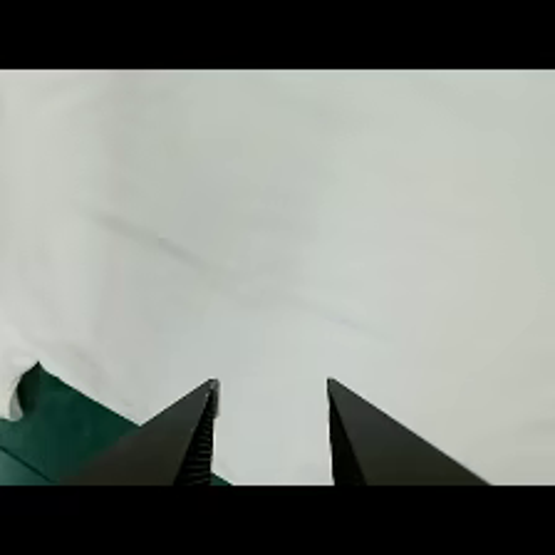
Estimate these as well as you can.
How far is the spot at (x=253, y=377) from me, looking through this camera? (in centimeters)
approximately 38.7 centimeters
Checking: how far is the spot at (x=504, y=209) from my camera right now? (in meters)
approximately 0.300 meters
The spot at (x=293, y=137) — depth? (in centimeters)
approximately 34.9 centimeters
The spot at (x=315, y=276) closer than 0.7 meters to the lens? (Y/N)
Y
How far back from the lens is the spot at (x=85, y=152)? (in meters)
approximately 0.428 meters
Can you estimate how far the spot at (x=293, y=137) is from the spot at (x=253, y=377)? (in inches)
approximately 6.3 inches
